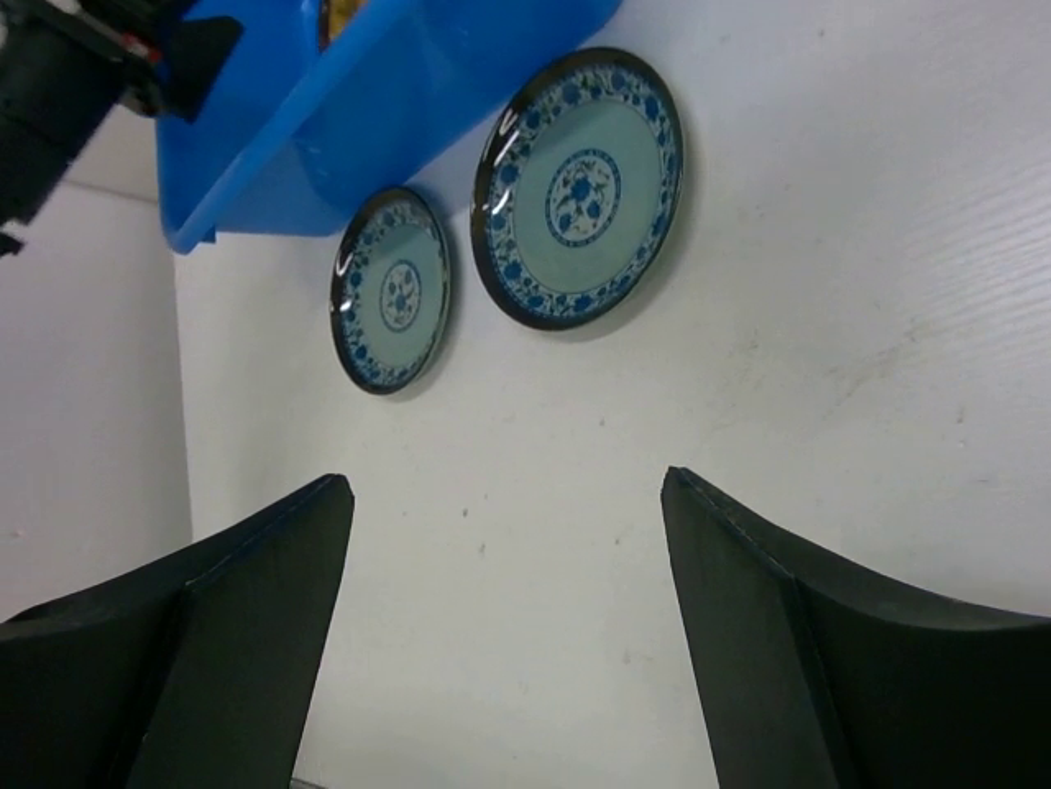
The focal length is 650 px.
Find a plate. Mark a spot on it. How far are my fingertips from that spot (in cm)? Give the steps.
Where the fingertips would meet: pixel (505, 483), depth ≈ 14.9 cm
Plate: pixel (578, 184), depth ≈ 36.0 cm
Forward = object depth − fingertip depth = 36.0 − 14.9 = 21.1 cm
Right of the fingertips ≈ 3.3 cm
Down from the fingertips ≈ -13.8 cm
Distance = √(forward² + right² + down²) = √(21.1² + 3.3² + (-13.8)²) = 25.4 cm
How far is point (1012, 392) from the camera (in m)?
0.22
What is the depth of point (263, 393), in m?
0.65
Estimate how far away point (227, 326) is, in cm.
72.1
